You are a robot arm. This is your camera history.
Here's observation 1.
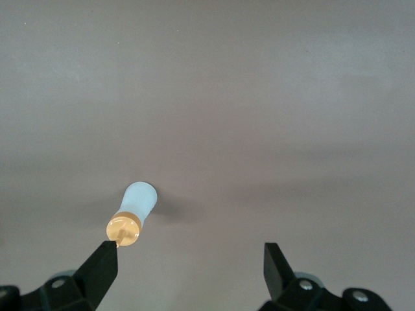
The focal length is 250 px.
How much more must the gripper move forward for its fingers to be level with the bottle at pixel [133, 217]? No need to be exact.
24 cm

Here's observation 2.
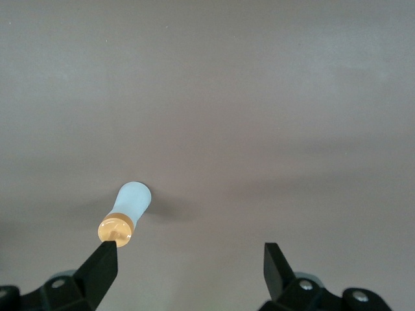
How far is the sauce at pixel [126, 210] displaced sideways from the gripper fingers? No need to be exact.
left 13 cm

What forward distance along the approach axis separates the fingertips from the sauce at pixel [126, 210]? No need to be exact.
26 cm

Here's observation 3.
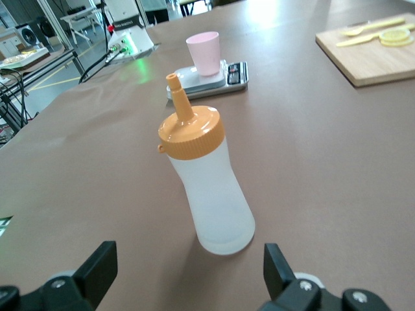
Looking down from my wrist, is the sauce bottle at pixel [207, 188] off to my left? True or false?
false

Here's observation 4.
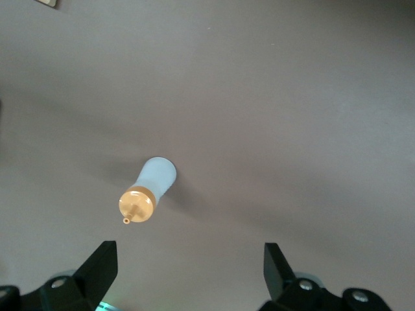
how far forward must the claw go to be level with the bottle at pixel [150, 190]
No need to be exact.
24 cm

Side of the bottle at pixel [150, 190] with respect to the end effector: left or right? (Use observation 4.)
left

